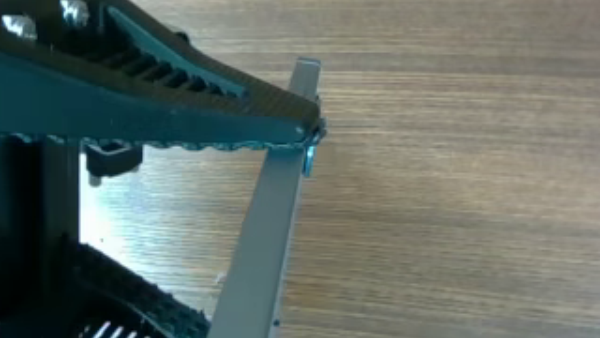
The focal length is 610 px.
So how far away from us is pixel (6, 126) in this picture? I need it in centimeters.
11.4 cm
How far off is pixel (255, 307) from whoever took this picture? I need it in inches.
3.3 in
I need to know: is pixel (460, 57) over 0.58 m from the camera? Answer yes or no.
no
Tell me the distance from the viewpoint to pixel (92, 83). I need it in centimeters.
11.3 cm
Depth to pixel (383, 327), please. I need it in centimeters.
37.0 cm
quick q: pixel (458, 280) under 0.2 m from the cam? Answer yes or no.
no
